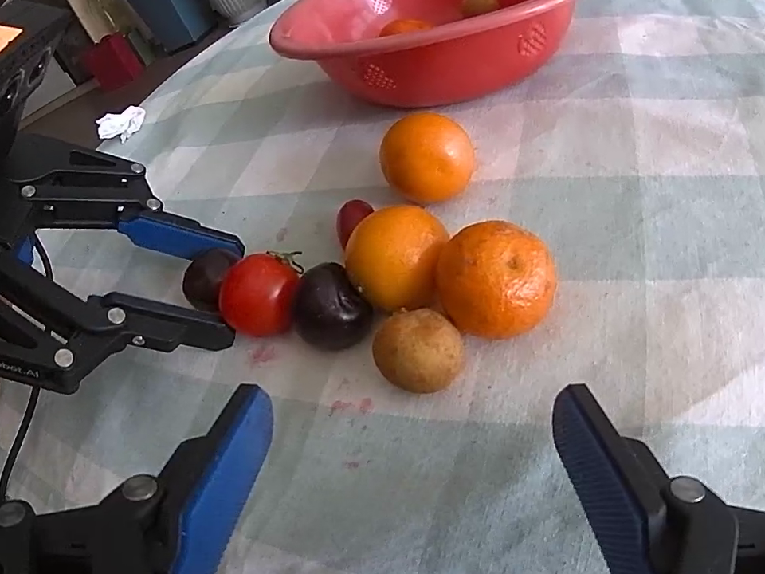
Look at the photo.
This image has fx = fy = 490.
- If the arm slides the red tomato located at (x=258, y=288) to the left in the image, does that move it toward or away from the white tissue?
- toward
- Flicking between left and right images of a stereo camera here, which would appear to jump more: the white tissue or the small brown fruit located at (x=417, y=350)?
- the small brown fruit
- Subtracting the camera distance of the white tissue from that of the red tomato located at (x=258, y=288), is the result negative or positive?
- negative
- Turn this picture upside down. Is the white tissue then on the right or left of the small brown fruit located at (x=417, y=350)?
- right
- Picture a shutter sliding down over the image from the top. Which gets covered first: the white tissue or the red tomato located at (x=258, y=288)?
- the white tissue
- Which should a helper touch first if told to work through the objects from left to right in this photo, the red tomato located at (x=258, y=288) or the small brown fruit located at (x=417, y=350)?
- the red tomato
